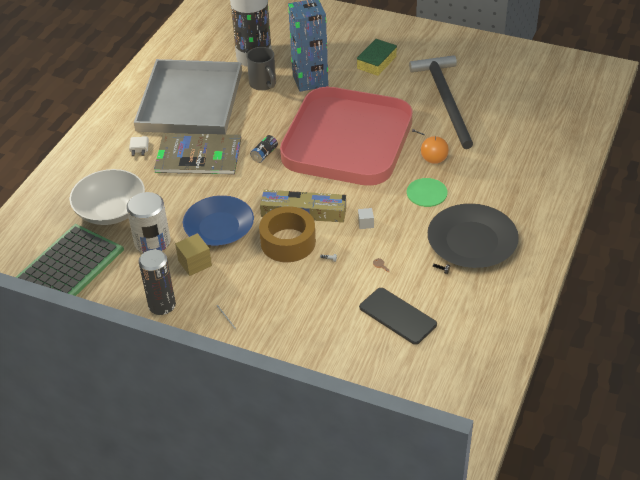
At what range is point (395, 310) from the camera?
6.696 ft

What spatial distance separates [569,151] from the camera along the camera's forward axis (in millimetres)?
2357

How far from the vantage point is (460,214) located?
2.21 m

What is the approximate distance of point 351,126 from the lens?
243.6cm

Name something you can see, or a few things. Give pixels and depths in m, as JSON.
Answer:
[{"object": "can", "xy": [157, 282], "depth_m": 1.992}, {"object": "plate", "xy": [218, 219], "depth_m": 2.237}]

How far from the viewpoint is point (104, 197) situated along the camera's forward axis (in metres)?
2.29

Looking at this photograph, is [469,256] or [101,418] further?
[469,256]

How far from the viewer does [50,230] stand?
2236 millimetres

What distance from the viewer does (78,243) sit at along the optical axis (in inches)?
85.91

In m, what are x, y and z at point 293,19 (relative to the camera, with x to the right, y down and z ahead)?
(-0.060, -0.495, 2.415)

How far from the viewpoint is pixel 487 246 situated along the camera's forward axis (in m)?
2.16

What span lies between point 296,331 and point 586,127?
863mm

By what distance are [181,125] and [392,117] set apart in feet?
1.57

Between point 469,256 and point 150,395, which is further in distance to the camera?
point 469,256

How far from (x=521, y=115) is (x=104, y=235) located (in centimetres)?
97.3

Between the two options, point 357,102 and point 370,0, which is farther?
point 370,0

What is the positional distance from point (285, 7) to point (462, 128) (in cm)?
67.4

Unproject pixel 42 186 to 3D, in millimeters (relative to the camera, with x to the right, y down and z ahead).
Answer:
(-602, -116, 2332)
